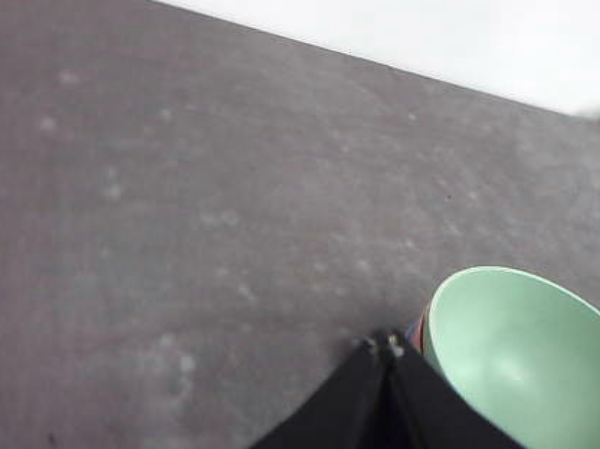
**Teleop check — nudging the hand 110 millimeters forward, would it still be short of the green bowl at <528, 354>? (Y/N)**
Y

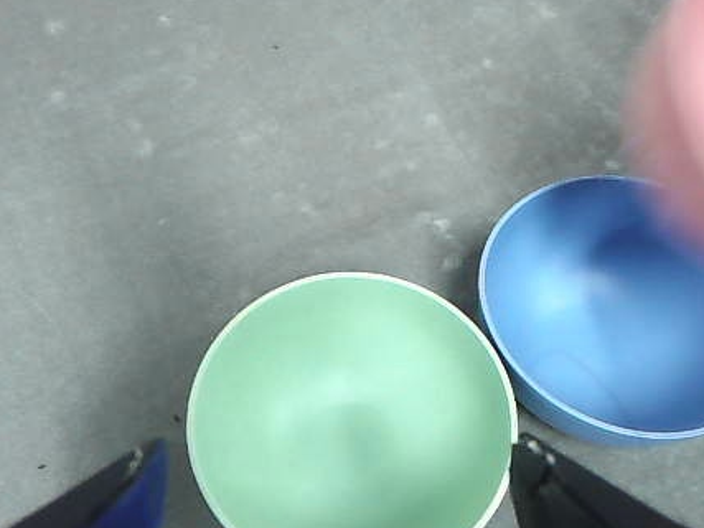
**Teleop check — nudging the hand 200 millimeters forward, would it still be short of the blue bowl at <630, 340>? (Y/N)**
Y

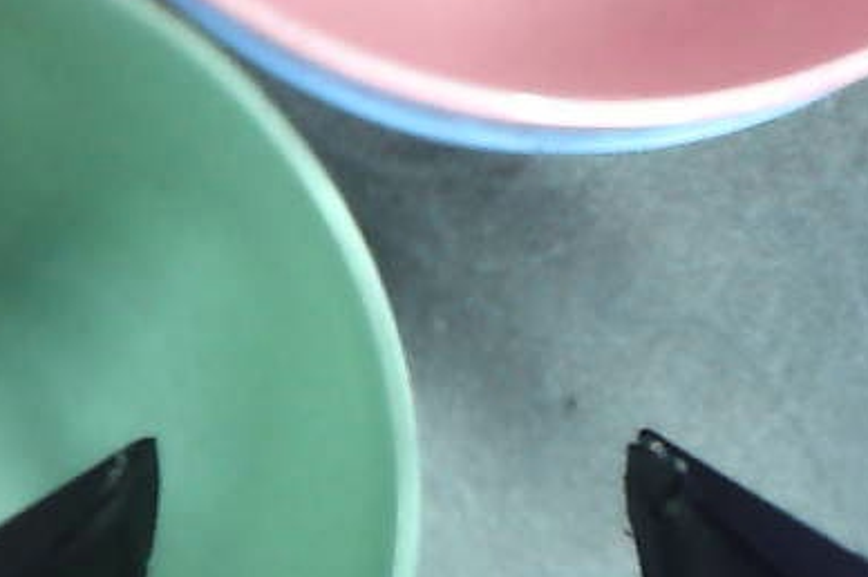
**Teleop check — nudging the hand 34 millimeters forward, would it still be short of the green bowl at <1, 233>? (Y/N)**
Y

